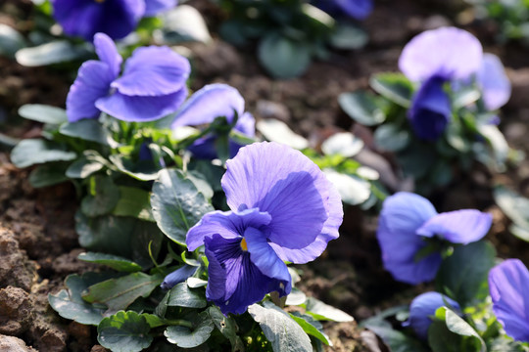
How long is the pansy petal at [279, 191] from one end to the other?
It's 3.8 centimeters long.
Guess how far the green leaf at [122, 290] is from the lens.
Approximately 37.6 centimeters.
